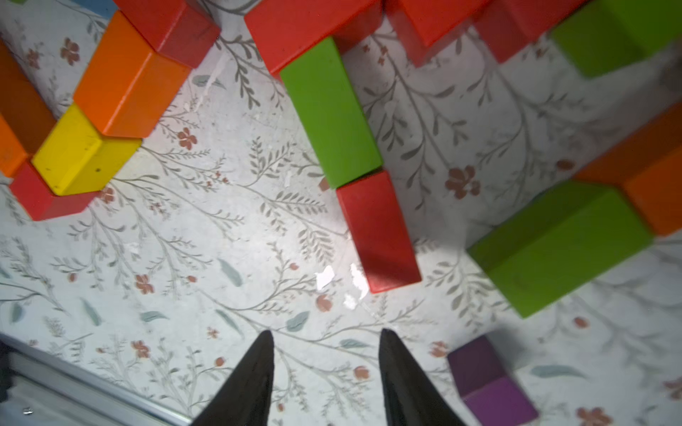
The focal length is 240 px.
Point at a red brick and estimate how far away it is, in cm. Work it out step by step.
Pixel: (379, 229)
Endpoints: (360, 178), (398, 287)
Apparent size = sqrt((398 - 360)^2 + (287 - 178)^2) = 115 px
Real size: about 5.8 cm
Depth = focal length * real size / apparent size = 240 * 5.8 / 115 = 12.1 cm
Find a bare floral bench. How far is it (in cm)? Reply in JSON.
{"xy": [185, 240], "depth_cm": 18.2}
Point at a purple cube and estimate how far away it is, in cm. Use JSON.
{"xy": [491, 384], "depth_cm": 12.7}
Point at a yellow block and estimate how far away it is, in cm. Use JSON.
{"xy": [79, 151], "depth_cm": 15.0}
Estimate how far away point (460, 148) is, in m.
0.134
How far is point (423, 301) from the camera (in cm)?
15.6
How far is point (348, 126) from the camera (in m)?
0.115
